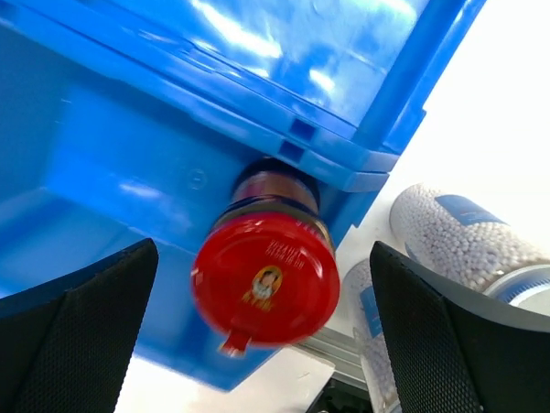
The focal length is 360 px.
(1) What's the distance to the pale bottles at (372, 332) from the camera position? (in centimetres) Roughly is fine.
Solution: About 23 centimetres.
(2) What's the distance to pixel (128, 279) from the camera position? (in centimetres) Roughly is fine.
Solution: About 12 centimetres.
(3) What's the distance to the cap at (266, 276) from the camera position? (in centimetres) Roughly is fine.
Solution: About 15 centimetres.
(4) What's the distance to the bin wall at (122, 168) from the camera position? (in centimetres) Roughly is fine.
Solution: About 28 centimetres.
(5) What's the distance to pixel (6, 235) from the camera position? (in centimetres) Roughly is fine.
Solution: About 23 centimetres.
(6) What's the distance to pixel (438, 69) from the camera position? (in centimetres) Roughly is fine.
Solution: About 20 centimetres.
